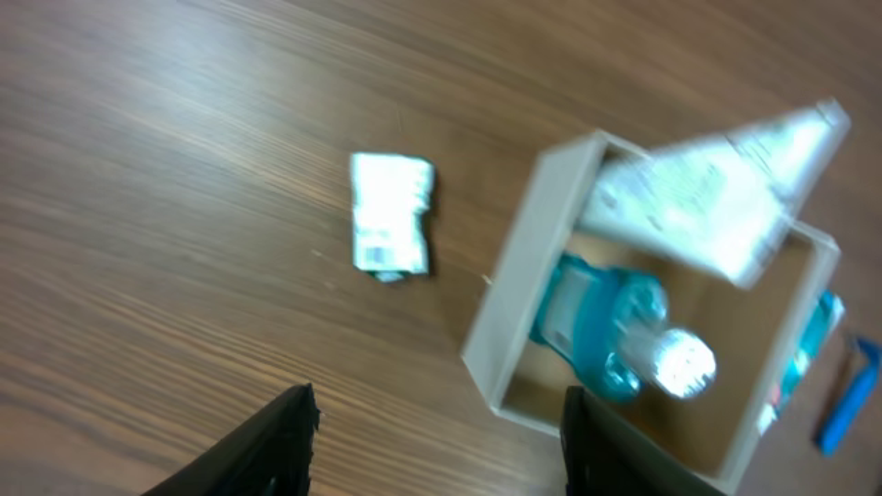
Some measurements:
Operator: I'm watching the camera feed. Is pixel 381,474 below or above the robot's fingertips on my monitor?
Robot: Below.
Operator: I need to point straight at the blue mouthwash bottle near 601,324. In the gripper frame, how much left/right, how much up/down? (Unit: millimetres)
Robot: 89 mm to the right, 75 mm down.
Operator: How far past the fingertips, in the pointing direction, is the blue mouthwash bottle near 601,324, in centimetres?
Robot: About 13.4 cm.
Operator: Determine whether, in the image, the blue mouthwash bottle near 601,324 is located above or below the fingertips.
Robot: Above.
